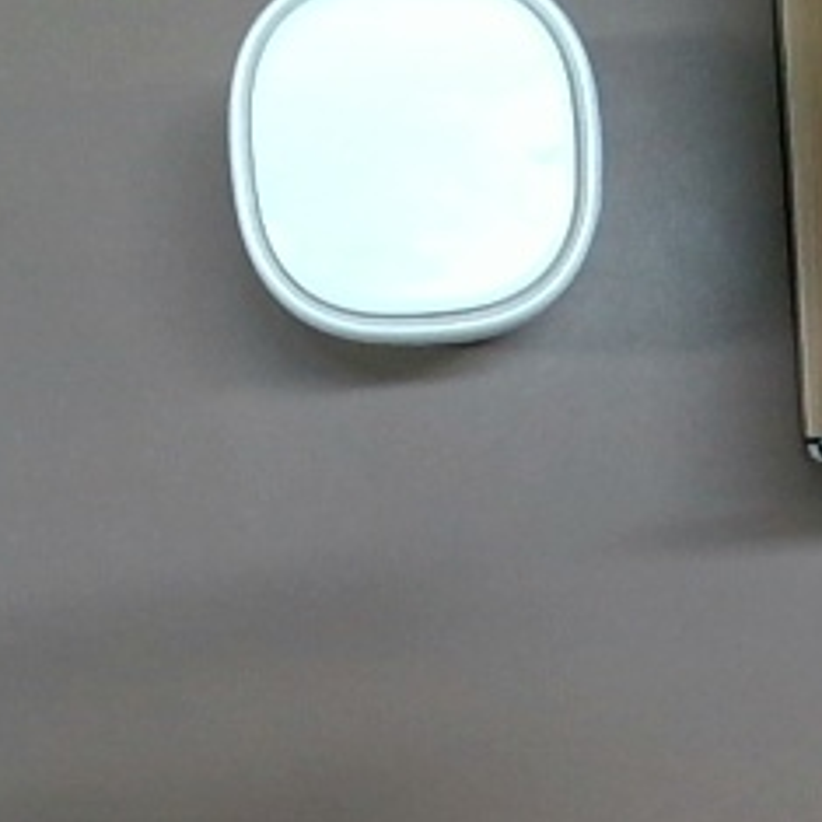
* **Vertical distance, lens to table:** 636 mm
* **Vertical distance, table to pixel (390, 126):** 140 mm
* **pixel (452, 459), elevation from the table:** 0 mm
